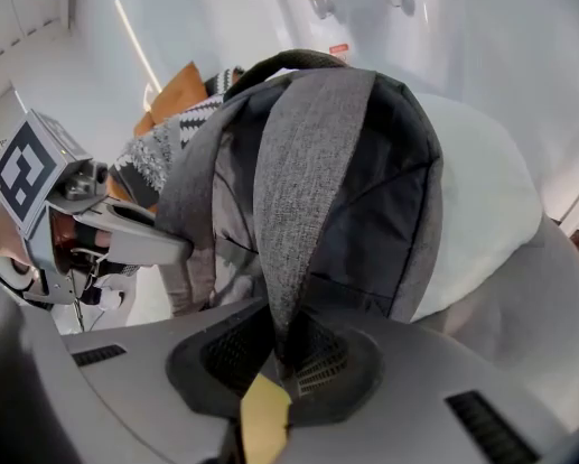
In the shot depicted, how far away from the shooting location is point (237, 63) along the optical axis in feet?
1.580

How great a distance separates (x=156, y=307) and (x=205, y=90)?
847 mm

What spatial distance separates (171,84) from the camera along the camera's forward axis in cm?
50.2

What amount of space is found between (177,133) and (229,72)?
410 mm

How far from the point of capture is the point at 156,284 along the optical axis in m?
0.326

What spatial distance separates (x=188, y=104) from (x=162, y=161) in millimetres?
452

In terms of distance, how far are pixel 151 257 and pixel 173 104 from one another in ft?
2.870

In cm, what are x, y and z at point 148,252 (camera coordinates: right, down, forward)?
(-11.7, 2.0, 11.5)

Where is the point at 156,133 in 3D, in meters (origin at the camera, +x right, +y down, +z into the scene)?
(-0.360, -0.258, 0.332)

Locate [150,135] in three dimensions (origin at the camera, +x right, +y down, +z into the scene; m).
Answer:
(-0.378, -0.257, 0.330)

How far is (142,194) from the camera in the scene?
1.130 ft

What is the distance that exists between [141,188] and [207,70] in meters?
0.702

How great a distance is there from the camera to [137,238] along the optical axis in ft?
0.341

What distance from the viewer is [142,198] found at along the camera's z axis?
1.143 ft

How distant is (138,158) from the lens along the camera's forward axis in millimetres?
309

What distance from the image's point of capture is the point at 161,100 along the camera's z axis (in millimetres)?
567

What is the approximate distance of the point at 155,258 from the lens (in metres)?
0.121
